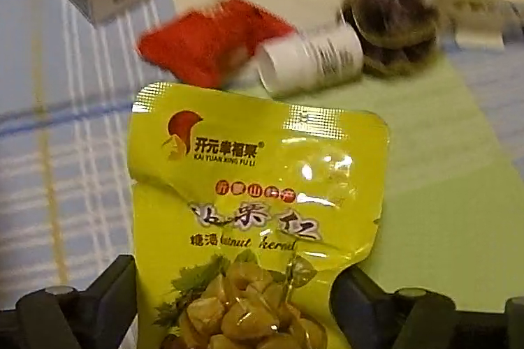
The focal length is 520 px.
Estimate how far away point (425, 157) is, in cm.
24.5
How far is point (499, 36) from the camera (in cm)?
29.4
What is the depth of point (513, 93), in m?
0.275
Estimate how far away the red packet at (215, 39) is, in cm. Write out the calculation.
Actual size ≈ 3.7 cm
Opposite edges: (192, 9), (238, 69)
Apparent size = sqrt((238 - 192)^2 + (69 - 9)^2) = 76 px
Distance from the camera = focal length * actual size / apparent size = 520 * 3.7 / 76 = 25.3 cm
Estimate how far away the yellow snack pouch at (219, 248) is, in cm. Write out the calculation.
Actual size ≈ 6.9 cm
Opposite edges: (133, 242), (365, 259)
Apparent size = sqrt((365 - 133)^2 + (259 - 242)^2) = 233 px
Distance from the camera = focal length * actual size / apparent size = 520 * 6.9 / 233 = 15.4 cm
